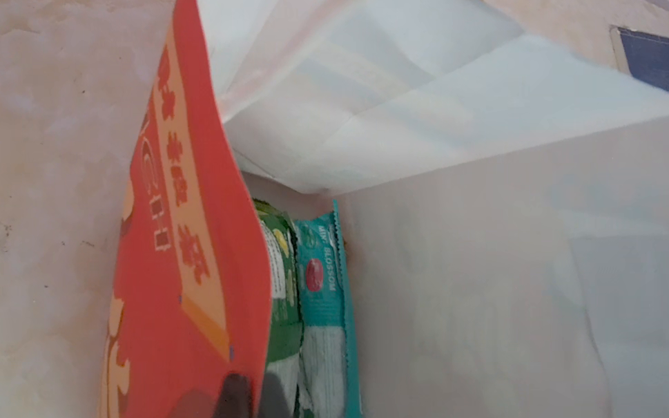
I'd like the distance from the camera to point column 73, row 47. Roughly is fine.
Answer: Its depth is about 31 cm.
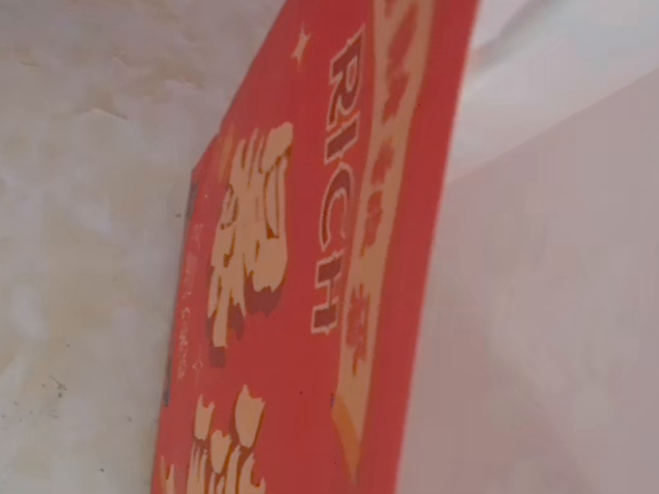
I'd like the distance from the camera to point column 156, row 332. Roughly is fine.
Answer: Its depth is about 34 cm.
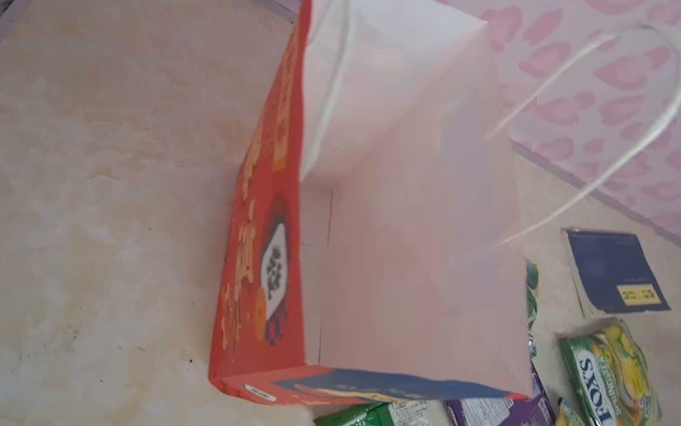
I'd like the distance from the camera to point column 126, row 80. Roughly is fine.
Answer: Its depth is about 44 cm.
